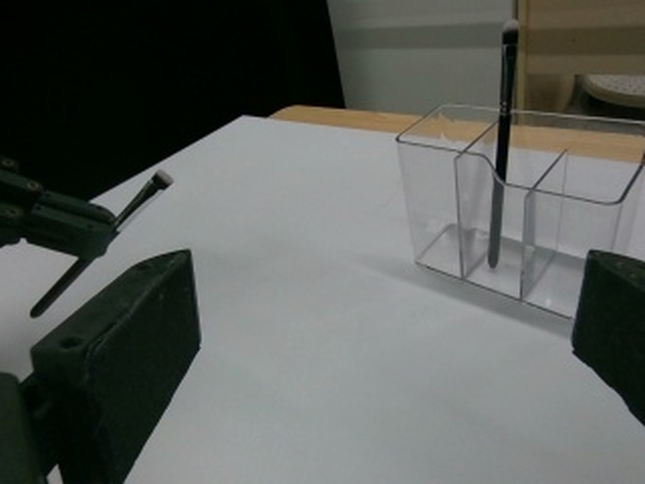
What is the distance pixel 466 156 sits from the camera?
23.6 cm

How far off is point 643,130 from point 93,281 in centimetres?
42.8

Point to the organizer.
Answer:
(567, 192)

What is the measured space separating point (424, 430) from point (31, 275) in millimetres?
406

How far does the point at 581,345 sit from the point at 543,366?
15.9cm

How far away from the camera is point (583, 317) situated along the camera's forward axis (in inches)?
3.59

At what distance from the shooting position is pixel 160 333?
0.078m

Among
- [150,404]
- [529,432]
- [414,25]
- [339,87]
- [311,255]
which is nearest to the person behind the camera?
[150,404]

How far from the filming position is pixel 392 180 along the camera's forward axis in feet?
1.415

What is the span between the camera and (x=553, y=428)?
205mm

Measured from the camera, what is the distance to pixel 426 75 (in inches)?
61.36

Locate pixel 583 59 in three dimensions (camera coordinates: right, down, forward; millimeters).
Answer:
(766, -535, 1237)

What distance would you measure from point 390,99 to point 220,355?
159.0cm

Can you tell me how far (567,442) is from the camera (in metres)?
0.198

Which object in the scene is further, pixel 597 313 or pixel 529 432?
pixel 529 432

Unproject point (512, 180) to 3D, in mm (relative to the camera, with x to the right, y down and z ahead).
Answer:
(127, -41, 285)

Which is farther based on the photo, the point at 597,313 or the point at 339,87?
the point at 339,87

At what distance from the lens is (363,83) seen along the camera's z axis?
175.0 centimetres
